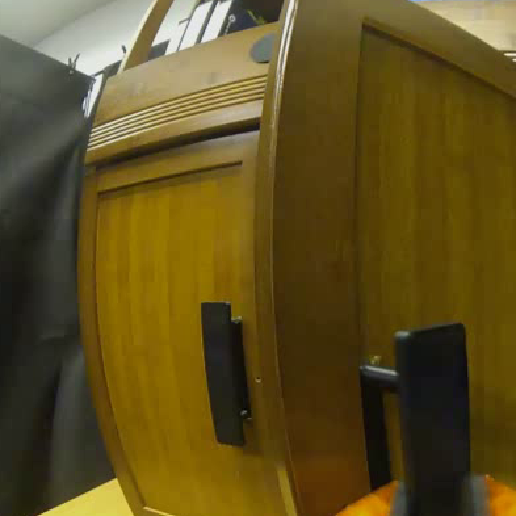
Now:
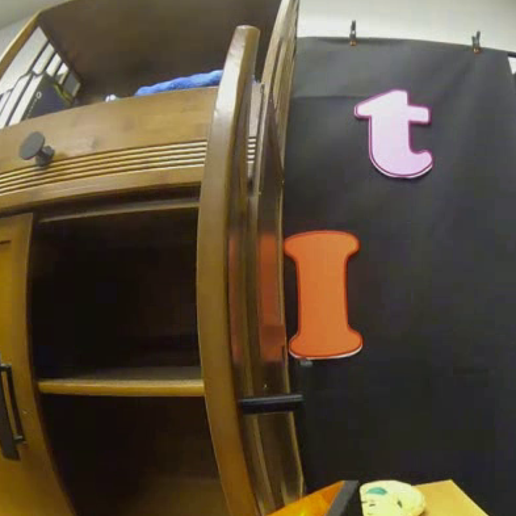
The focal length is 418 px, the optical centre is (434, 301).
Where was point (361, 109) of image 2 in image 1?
out of view
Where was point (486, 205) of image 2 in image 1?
out of view
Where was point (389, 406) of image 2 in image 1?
out of view
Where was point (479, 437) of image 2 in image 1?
out of view
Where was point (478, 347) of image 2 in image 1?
out of view
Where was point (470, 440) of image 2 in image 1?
out of view
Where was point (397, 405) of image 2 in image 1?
out of view
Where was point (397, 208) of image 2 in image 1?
out of view
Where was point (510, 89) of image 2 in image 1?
out of view
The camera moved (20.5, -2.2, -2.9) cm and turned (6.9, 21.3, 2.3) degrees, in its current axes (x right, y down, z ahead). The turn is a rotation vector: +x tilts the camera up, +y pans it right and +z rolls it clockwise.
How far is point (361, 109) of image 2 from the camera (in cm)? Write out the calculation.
In image 1: out of view, so can't triangulate
Depth ≈ 101.7 cm
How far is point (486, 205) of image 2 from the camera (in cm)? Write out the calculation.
In image 1: out of view, so can't triangulate
Depth ≈ 108.6 cm
